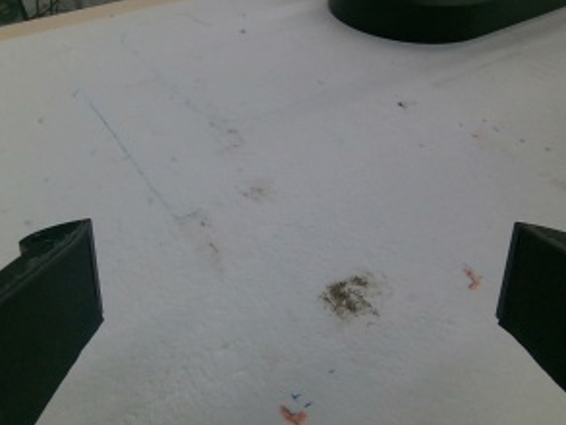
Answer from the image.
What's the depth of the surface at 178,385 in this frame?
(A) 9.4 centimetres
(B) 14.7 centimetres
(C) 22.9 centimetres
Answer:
(B) 14.7 centimetres
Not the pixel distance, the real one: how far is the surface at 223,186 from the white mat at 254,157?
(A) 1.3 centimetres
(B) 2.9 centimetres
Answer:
(B) 2.9 centimetres
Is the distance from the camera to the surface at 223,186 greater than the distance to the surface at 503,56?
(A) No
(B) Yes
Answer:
(A) No
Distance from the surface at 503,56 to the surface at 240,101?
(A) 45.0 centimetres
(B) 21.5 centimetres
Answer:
(B) 21.5 centimetres
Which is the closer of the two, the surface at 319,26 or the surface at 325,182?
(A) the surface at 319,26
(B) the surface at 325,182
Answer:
(B) the surface at 325,182
